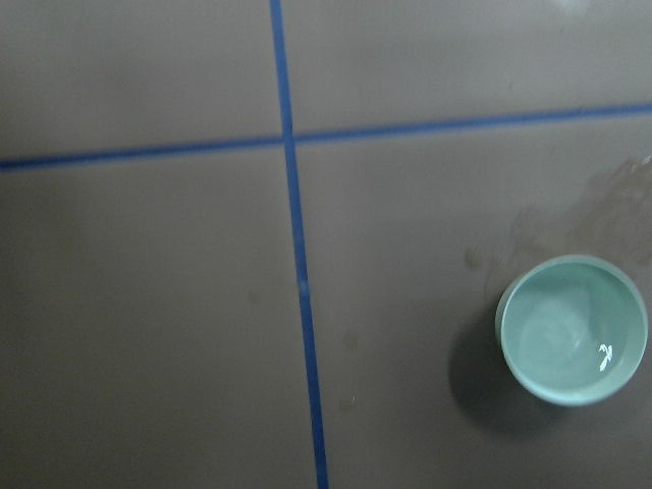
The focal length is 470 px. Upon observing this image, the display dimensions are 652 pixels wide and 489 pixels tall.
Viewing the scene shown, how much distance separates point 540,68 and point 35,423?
53.8cm

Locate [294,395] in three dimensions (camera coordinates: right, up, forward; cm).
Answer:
(-2.8, -13.0, 41.3)

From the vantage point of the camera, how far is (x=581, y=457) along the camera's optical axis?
1.380 ft

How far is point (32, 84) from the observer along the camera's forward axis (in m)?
0.405

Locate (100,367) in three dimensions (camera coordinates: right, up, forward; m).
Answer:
(-0.195, -0.103, 0.408)

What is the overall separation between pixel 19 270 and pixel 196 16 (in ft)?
0.872

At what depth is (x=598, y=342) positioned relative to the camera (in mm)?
402

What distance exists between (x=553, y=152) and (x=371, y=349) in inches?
9.36

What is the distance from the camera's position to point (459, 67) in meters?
0.416

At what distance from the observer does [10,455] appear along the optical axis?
40.6 centimetres

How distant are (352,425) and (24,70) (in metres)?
0.418

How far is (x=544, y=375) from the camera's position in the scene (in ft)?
1.326

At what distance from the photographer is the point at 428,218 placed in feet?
1.366

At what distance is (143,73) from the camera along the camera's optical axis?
0.408 meters

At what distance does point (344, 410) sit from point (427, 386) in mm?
75

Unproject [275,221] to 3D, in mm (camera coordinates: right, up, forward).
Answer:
(-44, 22, 412)

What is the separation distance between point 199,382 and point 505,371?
0.269 metres

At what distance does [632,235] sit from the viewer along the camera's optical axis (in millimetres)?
421
